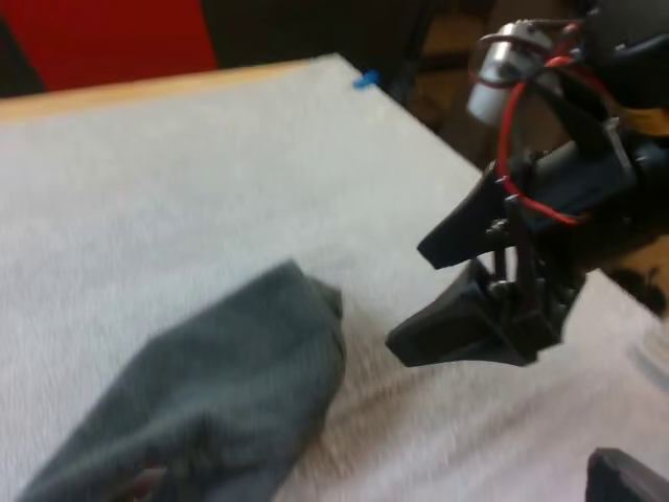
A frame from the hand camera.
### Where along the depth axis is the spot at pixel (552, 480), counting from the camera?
43.6 centimeters

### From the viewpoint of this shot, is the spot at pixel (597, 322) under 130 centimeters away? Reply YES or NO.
YES

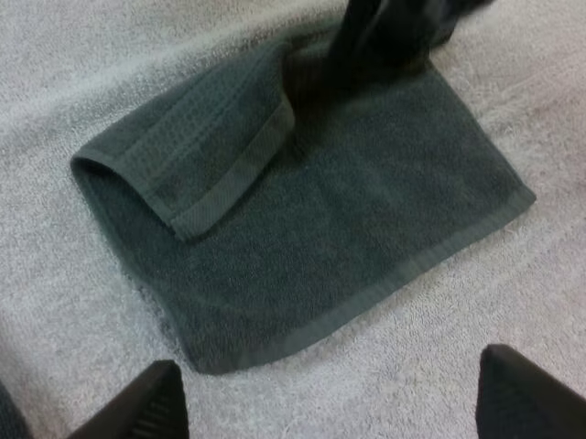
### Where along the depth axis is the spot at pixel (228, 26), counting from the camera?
33.8 centimeters

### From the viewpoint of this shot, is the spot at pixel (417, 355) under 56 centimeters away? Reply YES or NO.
YES

